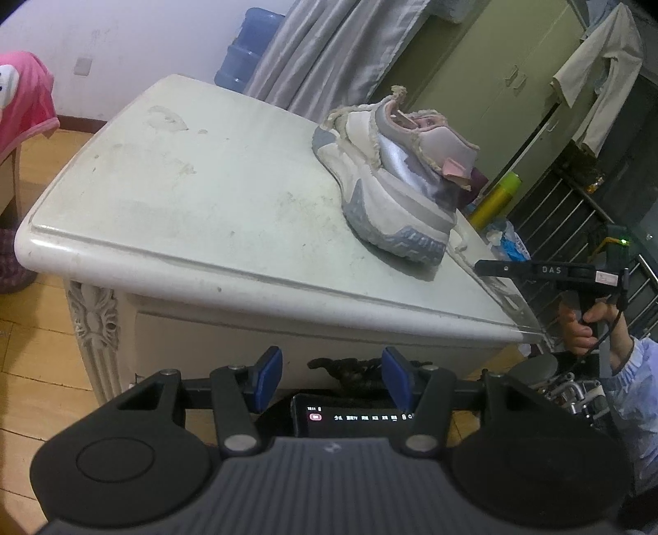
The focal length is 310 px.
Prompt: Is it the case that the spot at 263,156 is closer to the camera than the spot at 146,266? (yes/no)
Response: No.

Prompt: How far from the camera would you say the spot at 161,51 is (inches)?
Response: 34.1 inches.

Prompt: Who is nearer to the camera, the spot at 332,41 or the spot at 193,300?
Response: The spot at 193,300.

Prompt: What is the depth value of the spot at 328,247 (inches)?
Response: 8.5 inches.

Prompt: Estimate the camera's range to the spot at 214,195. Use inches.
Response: 7.5 inches.

